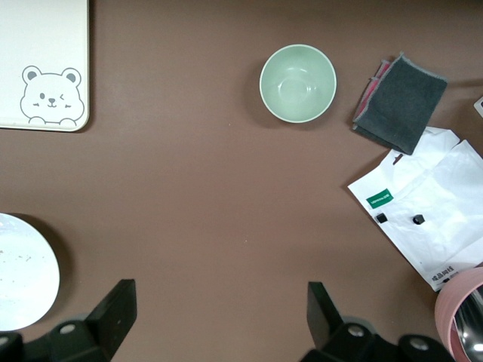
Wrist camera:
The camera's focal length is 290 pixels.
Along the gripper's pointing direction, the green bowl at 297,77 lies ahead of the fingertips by 35.6cm.
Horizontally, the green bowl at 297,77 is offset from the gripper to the right.
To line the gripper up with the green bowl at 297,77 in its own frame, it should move 10.6cm to the right and 19.8cm up.
